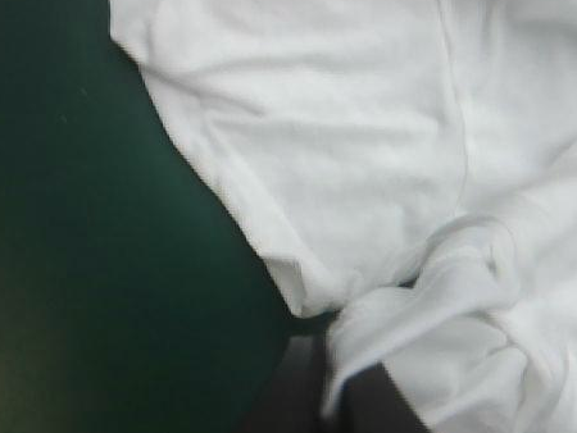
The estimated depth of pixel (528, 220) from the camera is 26 cm.
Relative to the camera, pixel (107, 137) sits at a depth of 27 cm.
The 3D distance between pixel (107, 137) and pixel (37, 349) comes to 9 cm.
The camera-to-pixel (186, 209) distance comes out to 28 cm.
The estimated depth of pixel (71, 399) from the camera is 28 cm.
